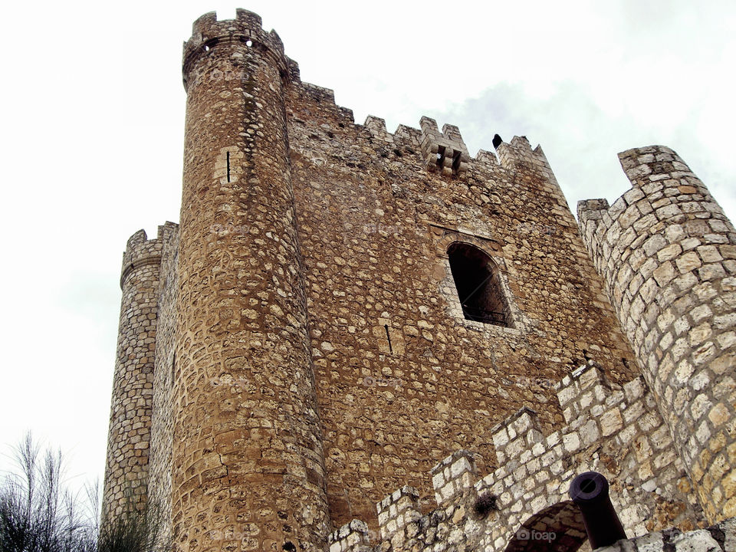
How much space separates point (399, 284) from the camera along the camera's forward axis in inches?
407

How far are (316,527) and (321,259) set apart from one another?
4.18 m

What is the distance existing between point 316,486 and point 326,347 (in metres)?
2.21

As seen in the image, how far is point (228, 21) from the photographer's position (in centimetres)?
1183

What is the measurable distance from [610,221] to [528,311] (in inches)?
214

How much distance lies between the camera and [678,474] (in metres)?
4.96

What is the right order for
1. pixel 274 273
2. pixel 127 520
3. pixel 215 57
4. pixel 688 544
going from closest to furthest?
pixel 688 544 < pixel 127 520 < pixel 274 273 < pixel 215 57

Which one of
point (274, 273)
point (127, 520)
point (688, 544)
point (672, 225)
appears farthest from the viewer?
point (274, 273)

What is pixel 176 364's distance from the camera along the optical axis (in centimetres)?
792

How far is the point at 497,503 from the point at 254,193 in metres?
4.87

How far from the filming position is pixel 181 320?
820cm

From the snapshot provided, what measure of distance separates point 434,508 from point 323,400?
186 cm

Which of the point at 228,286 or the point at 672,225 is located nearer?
the point at 672,225

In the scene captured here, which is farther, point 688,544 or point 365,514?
point 365,514

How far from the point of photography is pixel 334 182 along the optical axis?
11.3 meters

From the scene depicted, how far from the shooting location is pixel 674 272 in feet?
16.9

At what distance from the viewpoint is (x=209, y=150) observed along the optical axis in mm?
9781

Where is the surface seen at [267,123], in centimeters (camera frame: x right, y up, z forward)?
(-139, 212, 1043)

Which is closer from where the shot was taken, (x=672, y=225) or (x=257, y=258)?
(x=672, y=225)

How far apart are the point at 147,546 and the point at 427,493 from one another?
2.93 meters

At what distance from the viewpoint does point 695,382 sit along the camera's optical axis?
15.1 ft

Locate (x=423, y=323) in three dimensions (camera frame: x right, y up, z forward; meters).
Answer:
(0.74, -0.63, 9.96)

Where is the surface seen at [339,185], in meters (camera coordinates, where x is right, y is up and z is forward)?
(-0.43, 1.36, 11.34)
